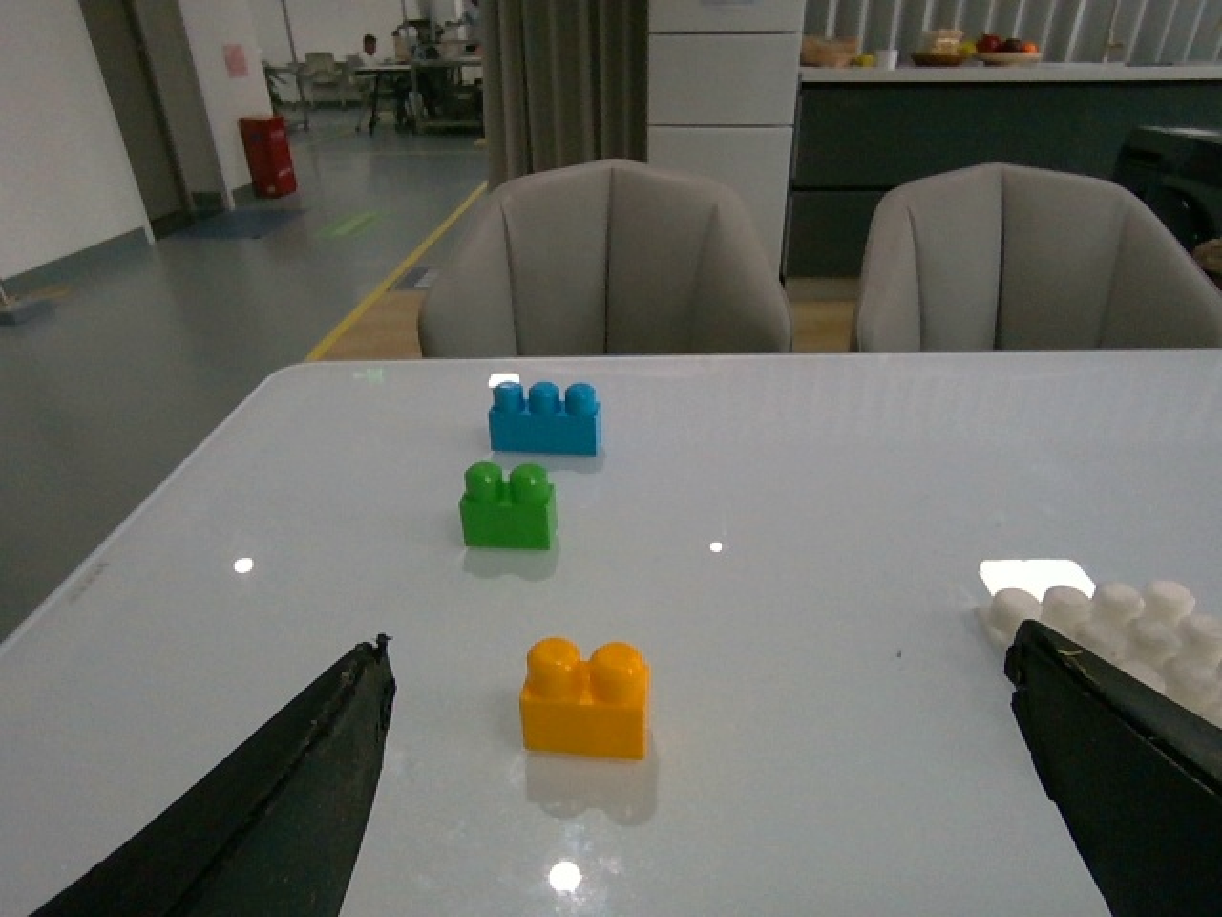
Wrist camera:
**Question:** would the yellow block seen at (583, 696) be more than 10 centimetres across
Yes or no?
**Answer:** No.

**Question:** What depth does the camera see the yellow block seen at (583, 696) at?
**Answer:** The yellow block seen at (583, 696) has a depth from the camera of 37.9 centimetres.

